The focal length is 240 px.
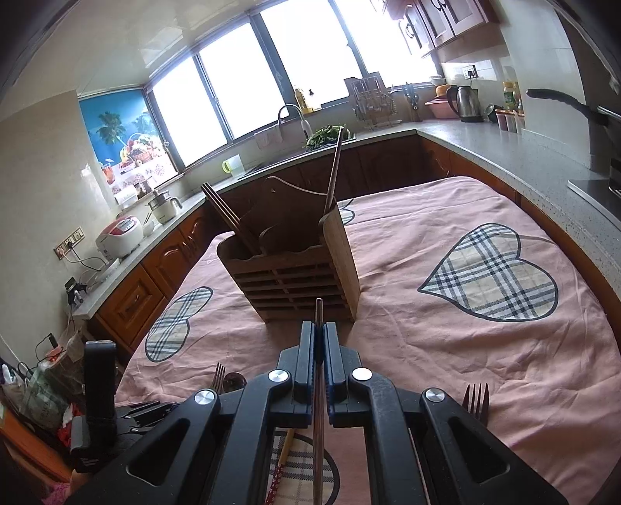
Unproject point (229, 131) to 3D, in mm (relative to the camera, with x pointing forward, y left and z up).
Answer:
(1818, 781, 1219)

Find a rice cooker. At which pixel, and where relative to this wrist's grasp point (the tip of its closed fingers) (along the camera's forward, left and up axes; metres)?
(120, 237), offset (0.828, 1.040, 0.192)

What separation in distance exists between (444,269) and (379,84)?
60.28 inches

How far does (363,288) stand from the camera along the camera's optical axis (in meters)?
0.329

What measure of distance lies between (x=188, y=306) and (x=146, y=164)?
200.5 cm

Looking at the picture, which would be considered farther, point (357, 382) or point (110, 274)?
point (110, 274)

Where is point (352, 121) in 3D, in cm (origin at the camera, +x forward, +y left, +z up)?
(147.8, -26.9, 104.6)

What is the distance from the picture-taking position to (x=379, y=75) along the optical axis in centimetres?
120.3

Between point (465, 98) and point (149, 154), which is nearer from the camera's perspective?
point (465, 98)

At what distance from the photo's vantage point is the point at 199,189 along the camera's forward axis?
2015mm

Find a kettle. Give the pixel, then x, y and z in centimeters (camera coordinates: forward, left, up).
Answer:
[466,103], at (87.2, -81.6, 88.2)

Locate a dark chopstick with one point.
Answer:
(318, 311)

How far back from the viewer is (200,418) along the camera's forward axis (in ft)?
0.176

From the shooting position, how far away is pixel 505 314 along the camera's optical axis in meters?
0.199

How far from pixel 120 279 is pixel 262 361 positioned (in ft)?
3.200

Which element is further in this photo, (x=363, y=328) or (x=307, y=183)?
(x=307, y=183)

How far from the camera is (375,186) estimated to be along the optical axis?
1.277 meters

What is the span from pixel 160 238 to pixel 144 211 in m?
0.690

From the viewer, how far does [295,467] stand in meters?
0.161

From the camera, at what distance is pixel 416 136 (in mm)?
1041
